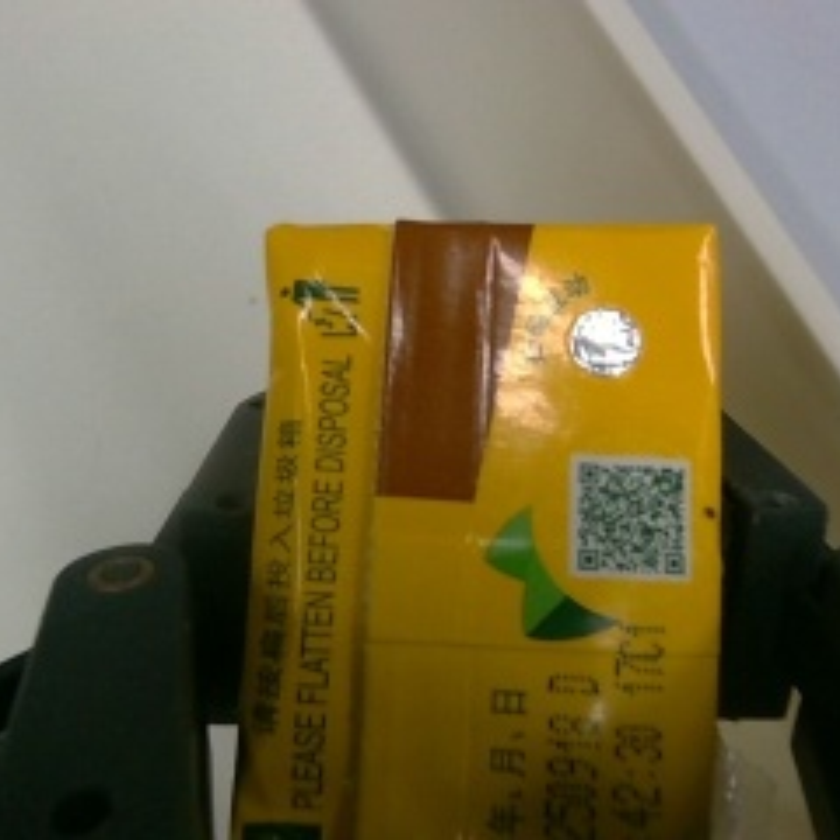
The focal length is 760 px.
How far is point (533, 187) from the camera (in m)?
0.178
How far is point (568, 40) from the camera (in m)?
0.184
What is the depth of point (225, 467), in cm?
8.5
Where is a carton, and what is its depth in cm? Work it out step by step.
Pixel: (491, 526)
Opposite edges: (253, 530), (719, 530)
Apparent size = 719 - 253 = 466 px
Actual size ~ 4.5 cm
Distance = focal length * actual size / apparent size = 760 * 4.5 / 466 = 7.3 cm
